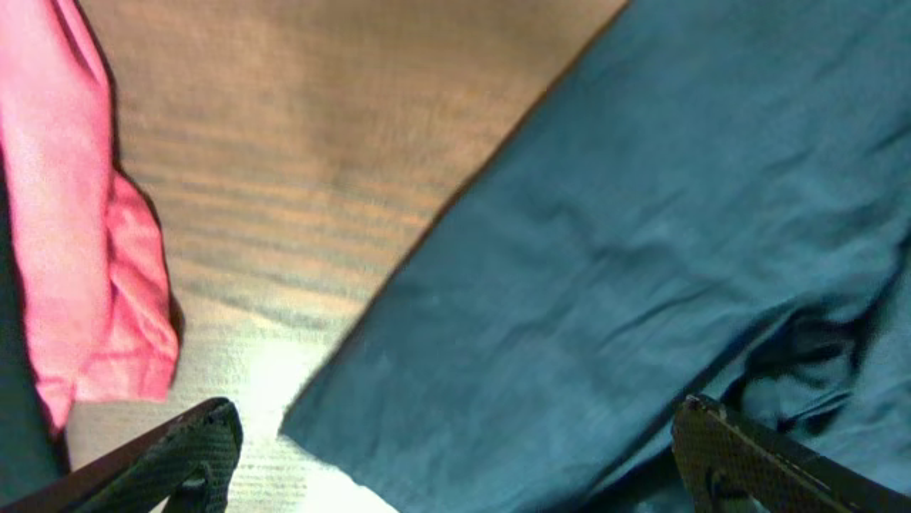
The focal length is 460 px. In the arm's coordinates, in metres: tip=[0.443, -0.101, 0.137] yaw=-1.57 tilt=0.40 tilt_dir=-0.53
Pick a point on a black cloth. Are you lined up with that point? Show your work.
Black cloth: at (662, 261)
Where the gripper would land: (399, 290)
Gap right in the picture ≈ 0.149 m
Gap up in the picture ≈ 0.013 m
Picture right, in the arm's axes = (cos(yaw), sin(yaw)) = (cos(-1.57), sin(-1.57)) = (0.001, -1.000)
Picture up, in the arm's axes = (-sin(yaw), cos(yaw)) = (1.000, 0.001)
Move = gap right * picture right + gap up * picture up = 0.149 * (0.001, -1.000) + 0.013 * (1.000, 0.001) = (0.013, -0.149) m
Target = tip + move = (0.443, -0.101) + (0.013, -0.149) = (0.456, -0.250) m
Length of the move = sqrt(0.013^2 + (-0.149)^2) = 0.150 m
Lined up (within 0.02 m)? 0.150 >= 0.02, so no
